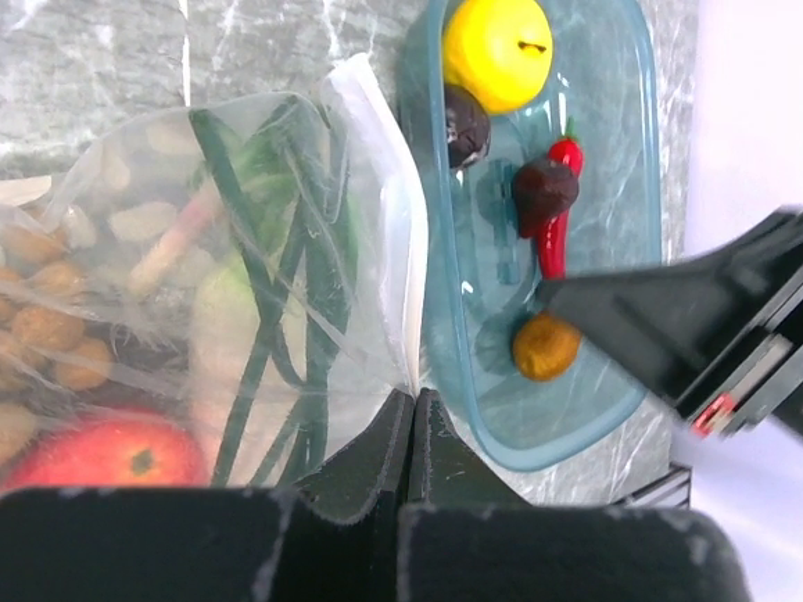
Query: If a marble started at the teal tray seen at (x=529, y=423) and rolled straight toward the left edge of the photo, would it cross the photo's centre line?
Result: yes
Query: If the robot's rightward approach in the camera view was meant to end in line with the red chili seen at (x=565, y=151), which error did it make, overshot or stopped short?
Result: stopped short
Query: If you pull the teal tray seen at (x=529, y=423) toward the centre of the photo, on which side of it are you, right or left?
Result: left
